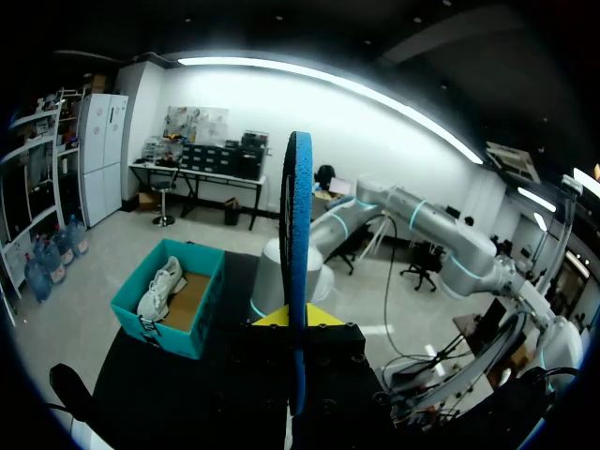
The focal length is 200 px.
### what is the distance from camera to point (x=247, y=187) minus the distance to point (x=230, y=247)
~0.74 m

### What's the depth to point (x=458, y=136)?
~2.49 m

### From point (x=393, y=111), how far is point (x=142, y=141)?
~4.34 m

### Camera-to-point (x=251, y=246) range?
~2.51 m

